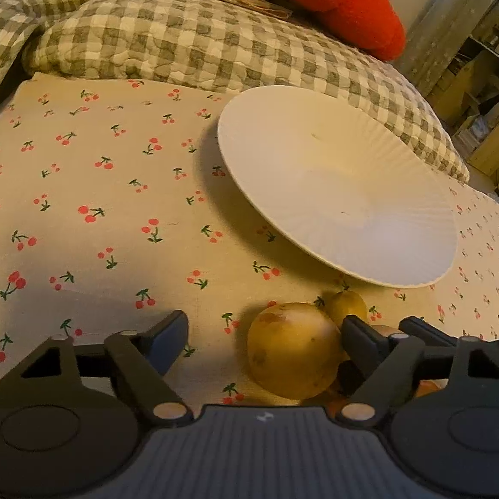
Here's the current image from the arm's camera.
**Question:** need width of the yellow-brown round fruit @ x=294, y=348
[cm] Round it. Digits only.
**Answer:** 5

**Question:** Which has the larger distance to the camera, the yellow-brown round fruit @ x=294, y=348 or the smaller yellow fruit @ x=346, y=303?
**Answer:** smaller yellow fruit

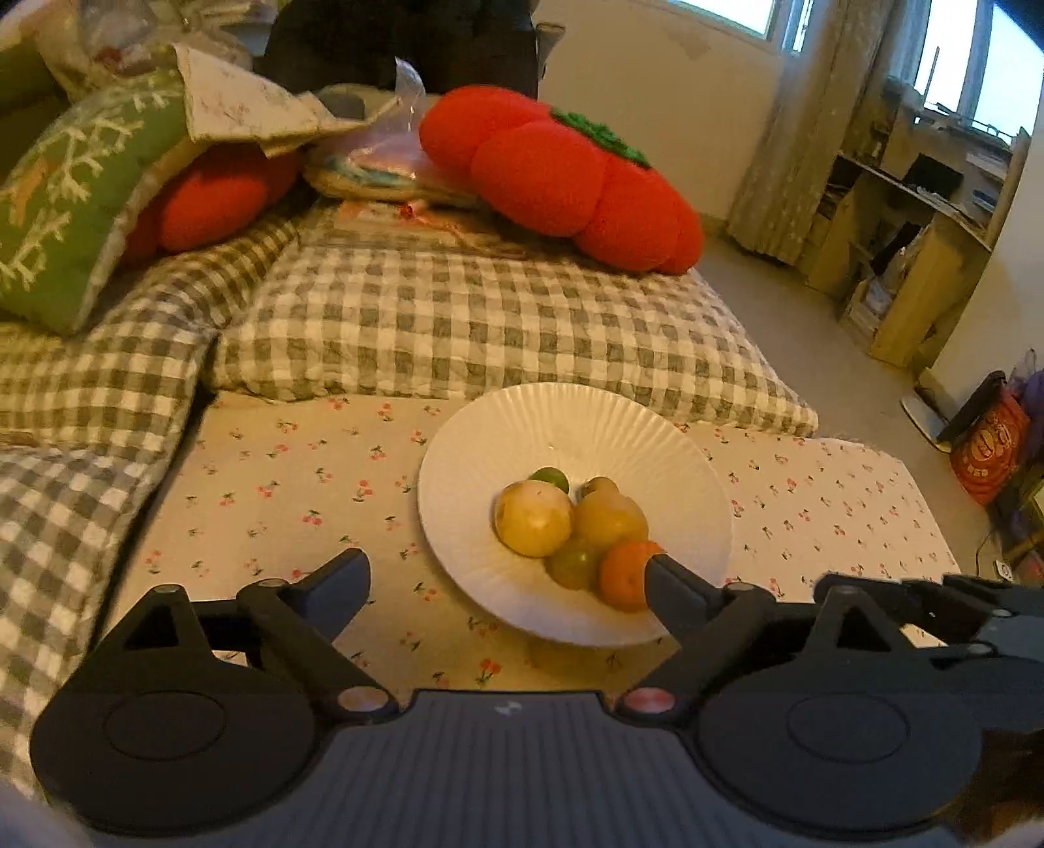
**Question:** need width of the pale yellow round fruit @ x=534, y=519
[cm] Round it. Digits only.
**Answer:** 5

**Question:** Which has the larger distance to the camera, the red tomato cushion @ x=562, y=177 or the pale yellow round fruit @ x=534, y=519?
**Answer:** red tomato cushion

